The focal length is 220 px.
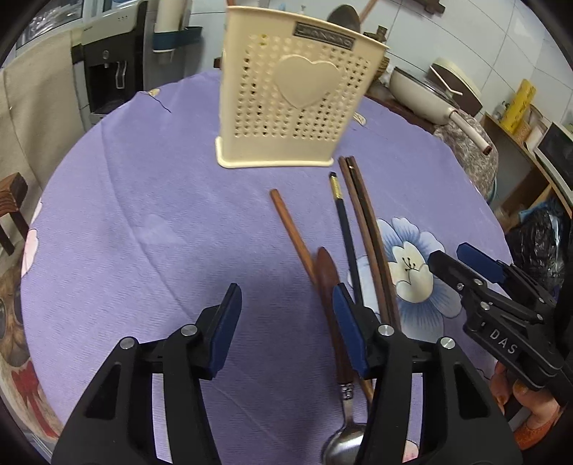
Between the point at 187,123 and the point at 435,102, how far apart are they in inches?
27.82

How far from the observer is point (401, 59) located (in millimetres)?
715

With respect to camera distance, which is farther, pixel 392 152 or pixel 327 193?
pixel 392 152

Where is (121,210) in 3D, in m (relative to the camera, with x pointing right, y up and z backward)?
(-0.144, 0.018, -0.153)

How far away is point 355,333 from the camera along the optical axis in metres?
0.078

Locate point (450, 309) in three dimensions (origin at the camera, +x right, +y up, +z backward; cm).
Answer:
(16.3, -7.8, -16.3)

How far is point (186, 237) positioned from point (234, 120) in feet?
0.348

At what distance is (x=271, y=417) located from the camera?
0.096 metres

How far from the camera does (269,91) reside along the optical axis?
0.503 feet

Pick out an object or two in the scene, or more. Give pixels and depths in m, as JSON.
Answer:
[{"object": "holder", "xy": [292, 96], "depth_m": 0.162}, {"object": "chopstick", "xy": [292, 235], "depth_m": 0.173}]

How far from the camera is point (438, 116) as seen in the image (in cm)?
52.8

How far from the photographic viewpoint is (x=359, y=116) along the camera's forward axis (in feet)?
1.232

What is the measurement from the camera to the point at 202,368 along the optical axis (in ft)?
0.198

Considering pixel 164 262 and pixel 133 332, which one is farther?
pixel 164 262

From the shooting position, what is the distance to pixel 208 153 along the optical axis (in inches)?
8.51

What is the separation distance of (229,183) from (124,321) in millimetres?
148

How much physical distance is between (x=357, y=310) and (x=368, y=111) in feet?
1.533

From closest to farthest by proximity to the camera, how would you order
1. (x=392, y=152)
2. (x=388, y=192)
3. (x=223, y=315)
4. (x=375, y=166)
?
(x=223, y=315) → (x=388, y=192) → (x=375, y=166) → (x=392, y=152)
